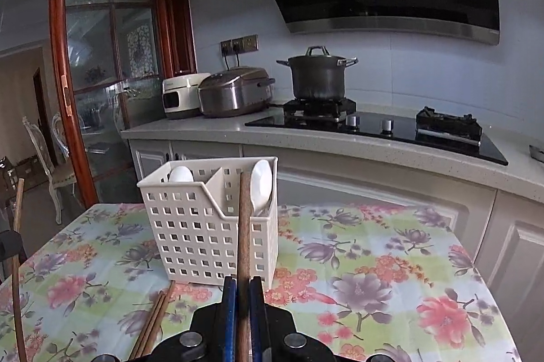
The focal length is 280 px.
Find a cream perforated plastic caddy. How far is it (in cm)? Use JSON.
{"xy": [212, 231], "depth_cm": 30.5}
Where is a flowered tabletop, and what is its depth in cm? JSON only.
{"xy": [397, 281], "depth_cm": 32.0}
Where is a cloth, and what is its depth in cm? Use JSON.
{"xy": [123, 312], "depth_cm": 32.0}
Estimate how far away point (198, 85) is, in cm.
124.2
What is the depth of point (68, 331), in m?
0.288
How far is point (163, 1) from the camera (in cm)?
128.9
